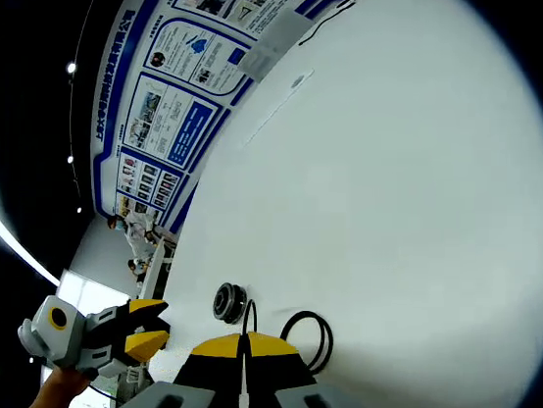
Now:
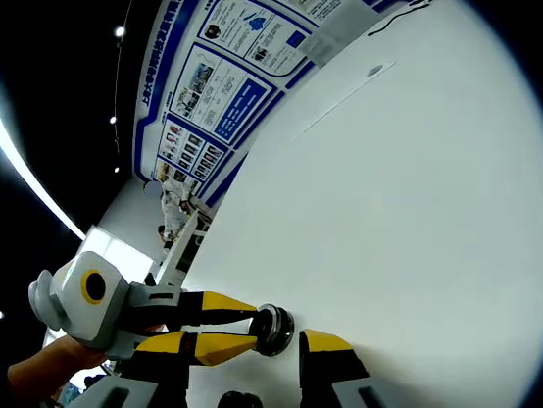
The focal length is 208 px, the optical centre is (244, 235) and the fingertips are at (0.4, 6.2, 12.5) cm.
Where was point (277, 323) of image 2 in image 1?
[232, 295]
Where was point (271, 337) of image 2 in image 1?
[229, 306]
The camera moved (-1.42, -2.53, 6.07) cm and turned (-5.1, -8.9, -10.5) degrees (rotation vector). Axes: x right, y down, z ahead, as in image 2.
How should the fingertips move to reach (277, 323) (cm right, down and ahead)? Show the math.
Match in image 1: (232, 295)
Lens distortion: too large to triangulate
Depth by eye ≈ 14.4 cm
Right of the camera ≈ 2.5 cm
Down from the camera ≈ 6.6 cm
From the fingertips = (right, down, depth) - fingertips = (2.5, 6.6, 14.4) - (0.4, 6.2, 12.5) = (2.1, 0.4, 1.9) cm
Would the fingertips close on that exact spot? no
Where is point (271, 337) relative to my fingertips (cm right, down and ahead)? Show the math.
Match in image 1: (229, 306)
Lens distortion: too large to triangulate
Depth by eye ≈ 14.1 cm
Right of the camera ≈ 2.1 cm
Down from the camera ≈ 7.6 cm
From the fingertips = (right, down, depth) - fingertips = (2.1, 7.6, 14.1) - (0.4, 6.2, 12.5) = (1.7, 1.4, 1.6) cm
Would the fingertips close on that exact spot? no
